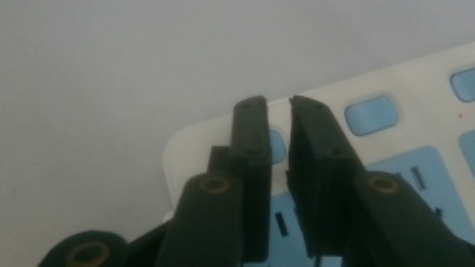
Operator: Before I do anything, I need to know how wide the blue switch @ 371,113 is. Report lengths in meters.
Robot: around 0.012 m
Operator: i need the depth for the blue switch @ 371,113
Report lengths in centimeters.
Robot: around 13.0 cm
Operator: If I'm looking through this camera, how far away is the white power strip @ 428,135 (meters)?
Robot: around 0.128 m
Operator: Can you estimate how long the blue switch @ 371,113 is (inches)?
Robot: around 0.7 in
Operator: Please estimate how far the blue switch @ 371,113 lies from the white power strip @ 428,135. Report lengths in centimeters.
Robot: around 2.1 cm
